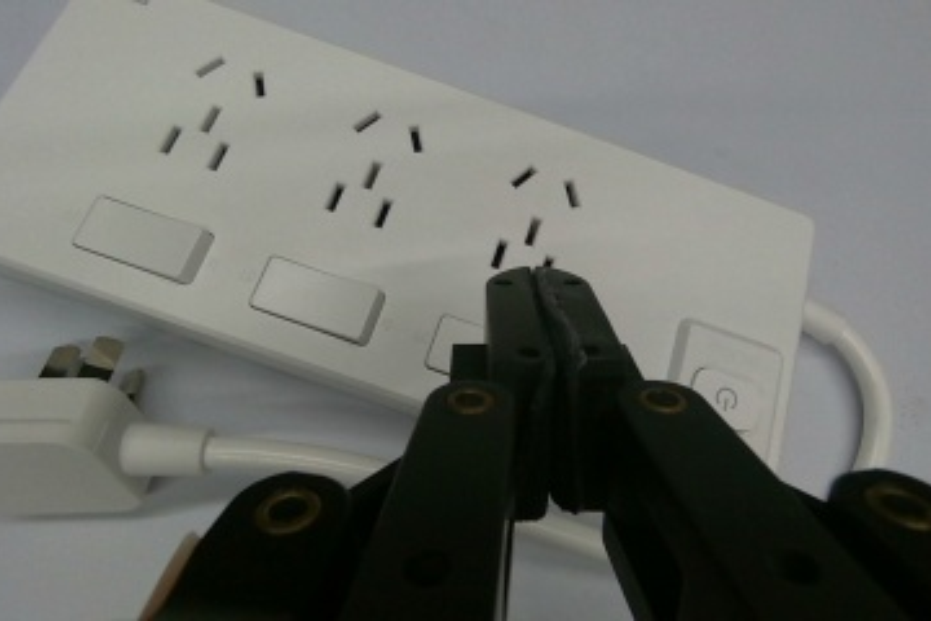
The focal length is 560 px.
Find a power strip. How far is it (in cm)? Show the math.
Location: (218, 174)
Edges: (2, 100), (789, 375)
Size in pixels = √((789 - 2)² + (375 - 100)²) = 834 px
Actual size ≈ 21.0 cm
Distance from the camera = focal length × actual size / size in pixels = 560 × 21.0 / 834 = 14.1 cm
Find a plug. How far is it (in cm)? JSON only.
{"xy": [34, 430], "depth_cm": 10.9}
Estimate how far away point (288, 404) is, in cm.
15.1
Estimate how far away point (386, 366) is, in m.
0.133
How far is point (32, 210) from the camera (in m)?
0.133
